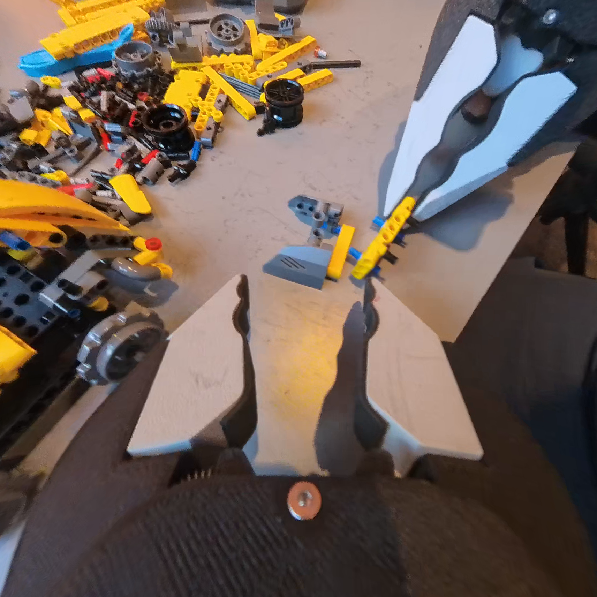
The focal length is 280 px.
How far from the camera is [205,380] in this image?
78mm

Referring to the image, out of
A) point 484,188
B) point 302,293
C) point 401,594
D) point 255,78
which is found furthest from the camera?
point 255,78

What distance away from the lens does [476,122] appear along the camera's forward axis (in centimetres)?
23.4

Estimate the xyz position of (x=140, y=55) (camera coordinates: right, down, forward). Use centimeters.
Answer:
(-13.2, -20.4, 24.7)

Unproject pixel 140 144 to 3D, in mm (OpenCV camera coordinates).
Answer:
(-115, -112, 213)

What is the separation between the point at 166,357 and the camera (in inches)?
3.38

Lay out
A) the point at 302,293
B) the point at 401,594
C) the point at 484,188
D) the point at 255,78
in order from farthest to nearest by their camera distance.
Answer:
the point at 255,78
the point at 484,188
the point at 302,293
the point at 401,594

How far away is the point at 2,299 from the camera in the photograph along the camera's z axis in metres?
0.13

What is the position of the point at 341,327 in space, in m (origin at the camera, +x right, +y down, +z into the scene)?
(0.026, 0.017, 0.164)

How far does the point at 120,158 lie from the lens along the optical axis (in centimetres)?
20.2

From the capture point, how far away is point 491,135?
152 millimetres

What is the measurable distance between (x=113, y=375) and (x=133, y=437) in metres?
0.08

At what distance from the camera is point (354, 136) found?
0.23m

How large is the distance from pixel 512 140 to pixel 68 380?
255 mm

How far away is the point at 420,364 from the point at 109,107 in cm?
28.4

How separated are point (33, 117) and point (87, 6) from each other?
130mm

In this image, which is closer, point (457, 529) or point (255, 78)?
point (457, 529)

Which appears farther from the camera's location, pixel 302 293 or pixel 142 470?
pixel 302 293

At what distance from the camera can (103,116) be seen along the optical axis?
0.22m

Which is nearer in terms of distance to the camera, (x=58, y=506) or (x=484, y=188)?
(x=58, y=506)

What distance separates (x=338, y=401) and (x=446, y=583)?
4.29 inches

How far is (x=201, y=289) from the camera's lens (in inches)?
6.78

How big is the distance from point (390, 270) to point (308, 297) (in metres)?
0.06
